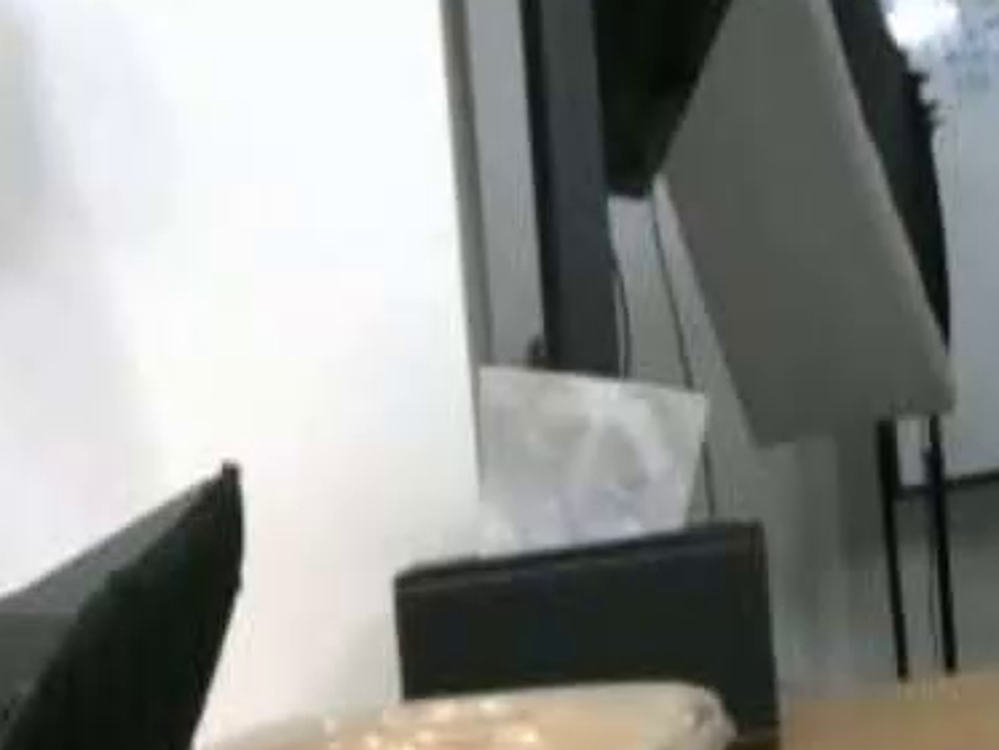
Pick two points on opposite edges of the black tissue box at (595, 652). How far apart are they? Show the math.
True size: about 19.3 cm
Endpoints: (403, 672), (773, 635)
Apparent size = sqrt((773 - 403)^2 + (672 - 635)^2) = 372 px
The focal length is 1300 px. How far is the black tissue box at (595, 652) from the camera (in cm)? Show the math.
Depth = focal length * true size / apparent size = 1300 * 19.3 / 372 = 67.4 cm
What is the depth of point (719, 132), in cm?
207.0
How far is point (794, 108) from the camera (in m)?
1.951
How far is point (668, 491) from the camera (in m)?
0.716
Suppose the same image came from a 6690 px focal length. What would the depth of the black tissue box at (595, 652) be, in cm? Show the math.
Depth = focal length * true size / apparent size = 6690 * 19.3 / 372 = 347.1 cm
